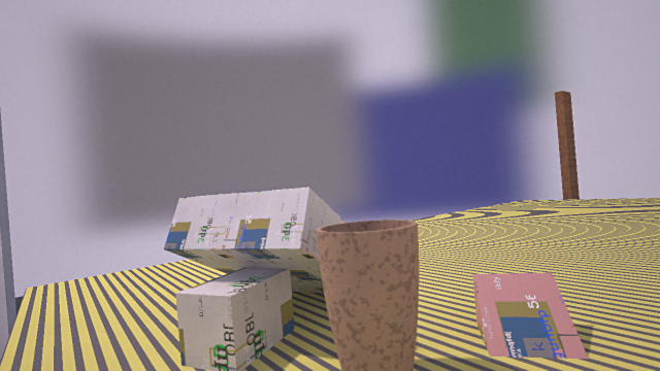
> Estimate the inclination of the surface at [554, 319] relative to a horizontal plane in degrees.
36
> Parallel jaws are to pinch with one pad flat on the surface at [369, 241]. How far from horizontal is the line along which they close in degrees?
1
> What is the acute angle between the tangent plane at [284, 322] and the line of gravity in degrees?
0
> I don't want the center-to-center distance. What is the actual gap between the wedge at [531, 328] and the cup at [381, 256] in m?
0.048
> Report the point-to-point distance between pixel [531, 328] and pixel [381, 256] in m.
0.117
